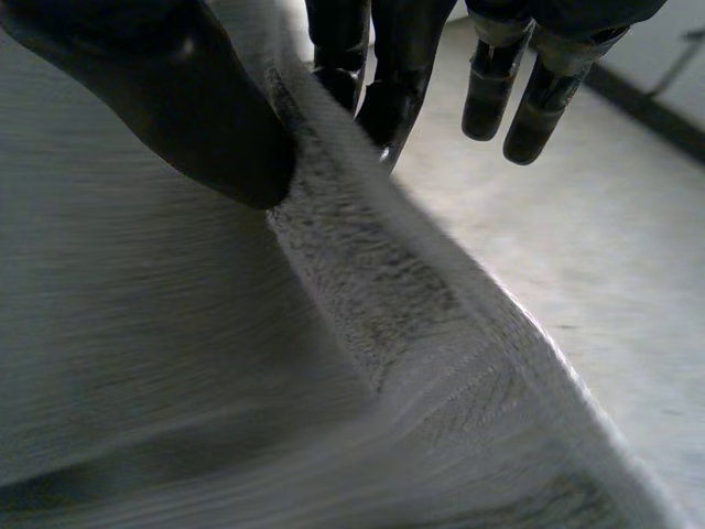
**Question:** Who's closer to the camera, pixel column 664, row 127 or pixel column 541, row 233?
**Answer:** That would be pixel column 541, row 233.

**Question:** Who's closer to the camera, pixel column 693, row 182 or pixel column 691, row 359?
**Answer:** That would be pixel column 691, row 359.

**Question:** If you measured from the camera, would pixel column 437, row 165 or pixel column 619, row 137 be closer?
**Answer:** That would be pixel column 437, row 165.

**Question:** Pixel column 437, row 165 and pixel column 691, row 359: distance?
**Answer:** It's about 59.5 centimeters.

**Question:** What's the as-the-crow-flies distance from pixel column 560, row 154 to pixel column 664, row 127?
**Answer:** That's roughly 34.6 centimeters.

